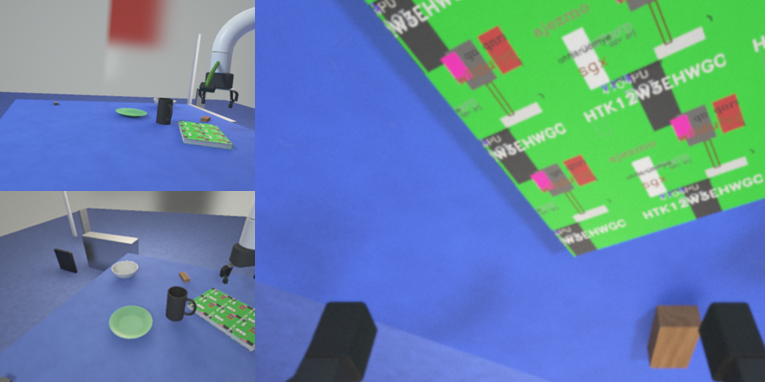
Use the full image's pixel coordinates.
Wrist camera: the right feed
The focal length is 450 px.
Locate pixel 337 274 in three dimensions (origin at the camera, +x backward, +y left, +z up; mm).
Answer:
(-340, 124, -60)

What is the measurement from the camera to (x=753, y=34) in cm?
16.8

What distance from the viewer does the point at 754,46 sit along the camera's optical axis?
0.561 feet

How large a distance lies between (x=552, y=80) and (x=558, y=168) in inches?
1.94

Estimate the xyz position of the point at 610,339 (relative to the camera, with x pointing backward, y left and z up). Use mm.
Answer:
(-377, -84, -125)

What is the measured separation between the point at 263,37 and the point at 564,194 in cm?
15.8

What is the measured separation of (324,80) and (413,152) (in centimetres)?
5.6

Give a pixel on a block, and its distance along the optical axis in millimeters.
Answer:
[673,335], 330 millimeters

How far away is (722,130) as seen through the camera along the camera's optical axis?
0.655 feet

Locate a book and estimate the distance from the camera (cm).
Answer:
[633,58], 18.0 cm

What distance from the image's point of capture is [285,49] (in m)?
0.22

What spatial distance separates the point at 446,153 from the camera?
0.823ft

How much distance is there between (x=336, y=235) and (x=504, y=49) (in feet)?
0.62

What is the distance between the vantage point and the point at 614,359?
40.1 centimetres

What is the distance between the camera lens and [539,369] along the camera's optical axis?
42.5 cm

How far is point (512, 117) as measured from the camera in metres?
0.21
